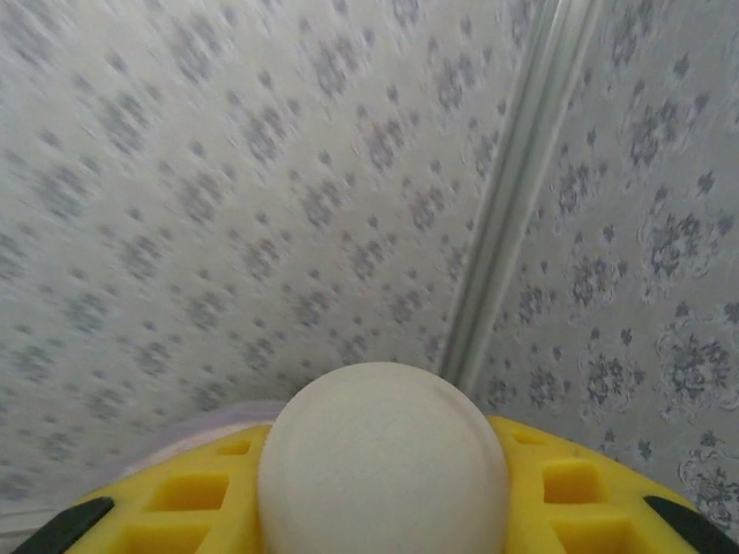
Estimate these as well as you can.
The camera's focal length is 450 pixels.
The depth of pixel x=448, y=31 is 40.6 cm.
The range from the camera to pixel x=164, y=203 is 42.2 cm.
Between pixel x=536, y=22 and pixel x=161, y=203, the distance is 38.8 cm.
Pixel x=68, y=39 sits 34.2 cm from the camera.
